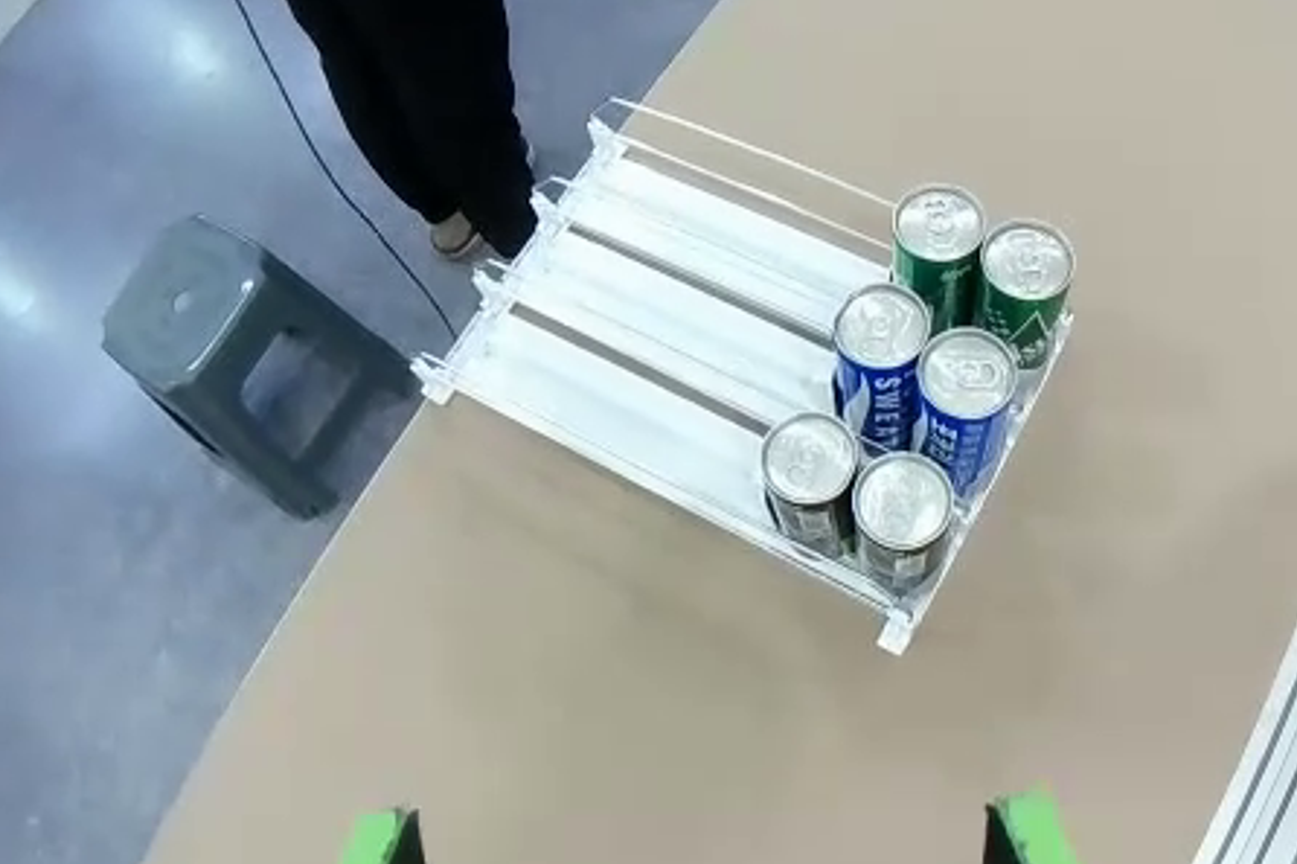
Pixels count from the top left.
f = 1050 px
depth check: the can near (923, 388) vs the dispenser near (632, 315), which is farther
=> The dispenser.
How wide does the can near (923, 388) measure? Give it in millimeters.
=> 44 mm.
